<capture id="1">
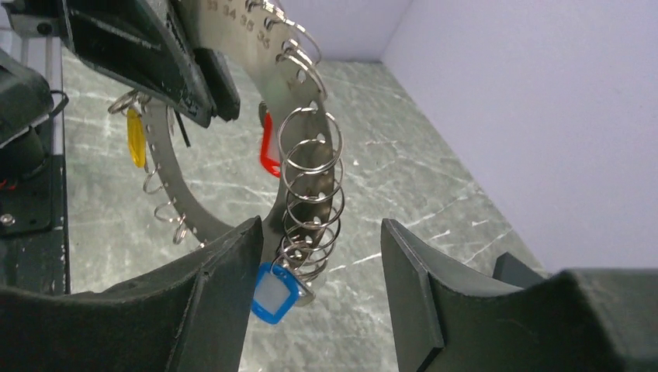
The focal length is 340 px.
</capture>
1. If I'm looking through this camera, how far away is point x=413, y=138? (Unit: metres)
Approximately 0.744m.
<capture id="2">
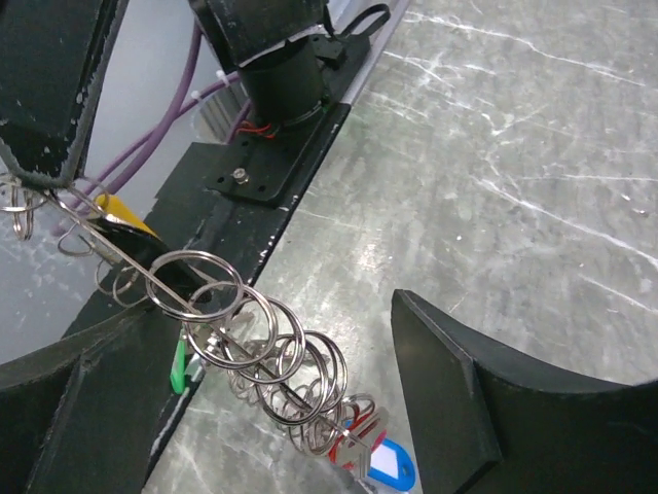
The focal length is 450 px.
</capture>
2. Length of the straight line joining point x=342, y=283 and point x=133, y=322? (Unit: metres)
Approximately 0.189m.
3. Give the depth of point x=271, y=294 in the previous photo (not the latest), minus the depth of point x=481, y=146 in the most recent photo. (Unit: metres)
-0.175m.
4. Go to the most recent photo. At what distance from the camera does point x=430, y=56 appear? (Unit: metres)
Approximately 0.390m.
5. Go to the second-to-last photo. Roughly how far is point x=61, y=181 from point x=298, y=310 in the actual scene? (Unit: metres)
Approximately 0.339m.
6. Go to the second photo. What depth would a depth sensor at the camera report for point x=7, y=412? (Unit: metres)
Approximately 0.060m.
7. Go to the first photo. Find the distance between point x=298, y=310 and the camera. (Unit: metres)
Approximately 0.421m.
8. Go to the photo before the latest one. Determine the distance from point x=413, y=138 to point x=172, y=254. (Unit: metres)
Approximately 0.533m.
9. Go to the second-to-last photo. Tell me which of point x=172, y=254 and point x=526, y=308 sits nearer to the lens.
Point x=526, y=308.
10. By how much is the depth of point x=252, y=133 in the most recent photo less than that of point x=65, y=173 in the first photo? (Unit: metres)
0.057m.
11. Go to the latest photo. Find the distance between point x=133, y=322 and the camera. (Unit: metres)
Approximately 0.107m.
